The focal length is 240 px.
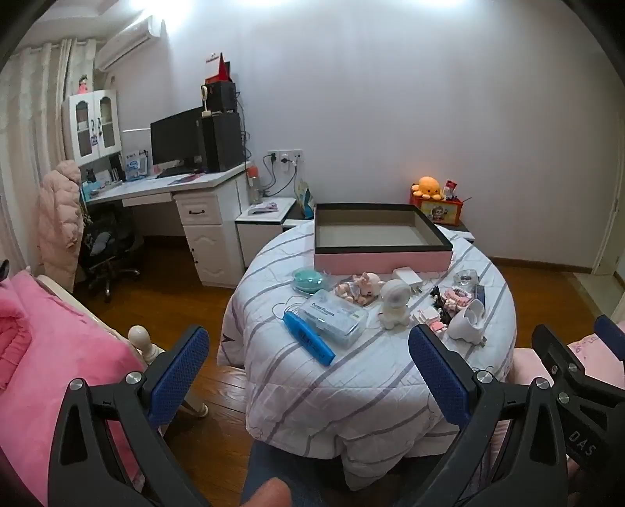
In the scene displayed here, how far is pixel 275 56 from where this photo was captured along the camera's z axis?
1168 mm

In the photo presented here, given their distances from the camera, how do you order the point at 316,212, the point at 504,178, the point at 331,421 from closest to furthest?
the point at 331,421 → the point at 316,212 → the point at 504,178

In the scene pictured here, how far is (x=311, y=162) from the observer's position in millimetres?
1533

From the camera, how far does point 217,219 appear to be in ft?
4.17

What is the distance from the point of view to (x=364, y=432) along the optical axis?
25.2cm

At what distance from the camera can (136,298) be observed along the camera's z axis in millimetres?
1447

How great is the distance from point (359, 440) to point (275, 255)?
393mm

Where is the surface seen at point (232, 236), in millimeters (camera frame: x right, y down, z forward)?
(-452, -124, 1424)

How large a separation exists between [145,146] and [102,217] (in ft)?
2.50

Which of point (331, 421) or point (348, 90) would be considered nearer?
point (331, 421)

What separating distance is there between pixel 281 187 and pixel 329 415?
156.9 cm

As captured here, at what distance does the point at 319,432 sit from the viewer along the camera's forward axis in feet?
0.94

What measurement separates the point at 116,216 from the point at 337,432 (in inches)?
83.83

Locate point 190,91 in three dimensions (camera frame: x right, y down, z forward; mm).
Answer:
(-883, -1265, 1357)

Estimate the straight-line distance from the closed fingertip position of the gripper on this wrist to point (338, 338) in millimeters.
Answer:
197

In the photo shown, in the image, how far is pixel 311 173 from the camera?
1.57 m

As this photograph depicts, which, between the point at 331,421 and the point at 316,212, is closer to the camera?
the point at 331,421

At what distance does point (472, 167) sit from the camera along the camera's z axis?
1.30m

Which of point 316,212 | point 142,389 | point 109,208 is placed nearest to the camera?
point 142,389

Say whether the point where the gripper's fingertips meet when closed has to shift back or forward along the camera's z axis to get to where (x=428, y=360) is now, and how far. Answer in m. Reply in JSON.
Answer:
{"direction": "back", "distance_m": 0.046}

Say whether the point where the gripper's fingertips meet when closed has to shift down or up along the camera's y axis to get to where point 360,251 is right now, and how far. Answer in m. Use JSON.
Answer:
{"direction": "up", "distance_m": 0.045}

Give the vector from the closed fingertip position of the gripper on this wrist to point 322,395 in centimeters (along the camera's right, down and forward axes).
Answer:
(2.1, 14.0, 13.7)

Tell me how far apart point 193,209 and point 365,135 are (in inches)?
45.30

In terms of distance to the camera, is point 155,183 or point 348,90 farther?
point 155,183

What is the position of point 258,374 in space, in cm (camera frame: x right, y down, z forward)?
(-7.2, 17.7, 32.4)

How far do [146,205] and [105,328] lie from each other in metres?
1.94

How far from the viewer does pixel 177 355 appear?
7.9 centimetres
